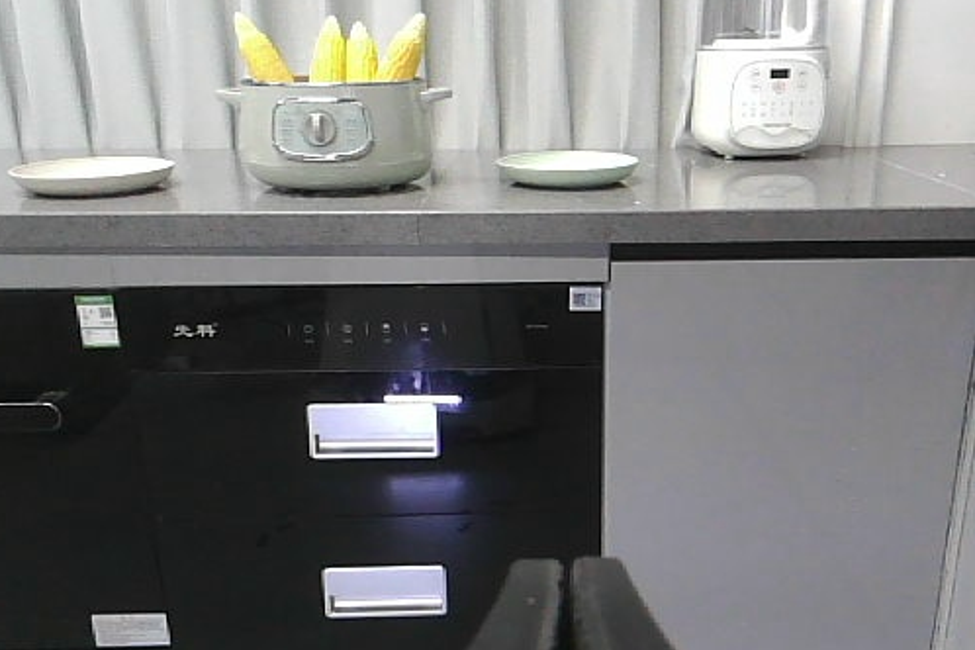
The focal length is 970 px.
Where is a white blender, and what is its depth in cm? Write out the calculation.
Pixel: (758, 87)
Opposite edges: (698, 52), (827, 54)
Size in pixels = sqrt((827 - 698)**2 + (54 - 52)**2) = 129 px
Real size ~ 20.0 cm
Depth = focal length * real size / size in pixels = 970 * 20.0 / 129 = 150.4 cm
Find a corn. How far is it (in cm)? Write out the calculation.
Pixel: (406, 47)
Opposite edges: (392, 81), (422, 15)
Size in pixels = sqrt((422 - 392)**2 + (81 - 15)**2) = 72 px
Real size ~ 9.2 cm
Depth = focal length * real size / size in pixels = 970 * 9.2 / 72 = 123.9 cm
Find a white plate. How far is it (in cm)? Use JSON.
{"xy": [96, 175], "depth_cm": 132.6}
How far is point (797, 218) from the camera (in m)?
1.146
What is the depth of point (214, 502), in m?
1.275
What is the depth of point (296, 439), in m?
1.247
